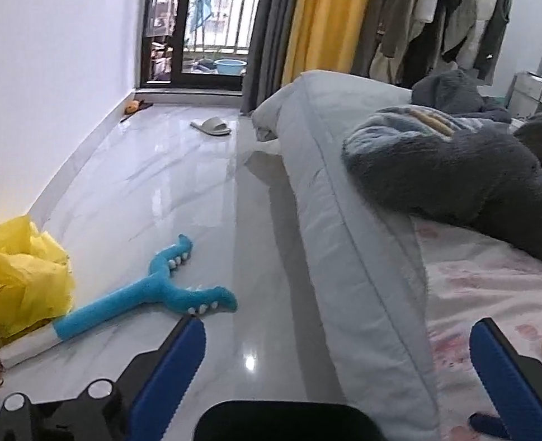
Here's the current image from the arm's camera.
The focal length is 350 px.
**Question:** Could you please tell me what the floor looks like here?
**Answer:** Shiny, pale tiles

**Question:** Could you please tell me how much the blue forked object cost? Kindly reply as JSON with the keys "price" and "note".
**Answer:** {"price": null, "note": "The price can't be told from the photo."}

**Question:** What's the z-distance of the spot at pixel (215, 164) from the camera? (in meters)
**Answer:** 1.431

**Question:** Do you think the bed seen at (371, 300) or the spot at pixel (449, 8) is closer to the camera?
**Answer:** bed seen at (371, 300)

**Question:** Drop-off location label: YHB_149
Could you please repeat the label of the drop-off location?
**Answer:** YHB_149

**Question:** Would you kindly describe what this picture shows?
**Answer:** A bedroom seen from a gripper's camera, with a bed piled with grey fabric on the right, a blue forked tool lying on the floor, a yellow plastic bag on the left, and curtains and a glass door at the back.

